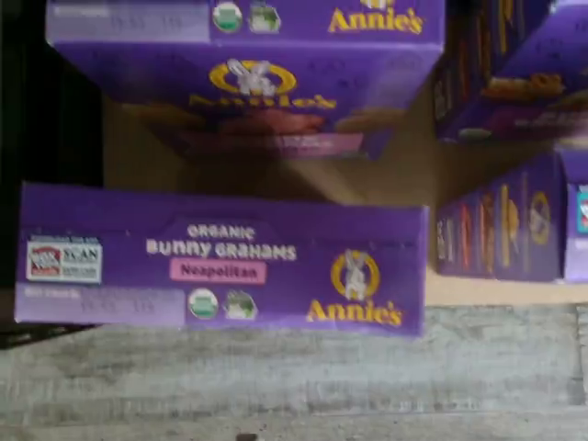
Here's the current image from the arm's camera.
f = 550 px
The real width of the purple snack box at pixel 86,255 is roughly 0.04 m.
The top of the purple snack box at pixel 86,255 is 0.21 m above the shelf.
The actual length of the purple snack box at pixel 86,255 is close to 0.13 m.
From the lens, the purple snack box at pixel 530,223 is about 0.21 m away.
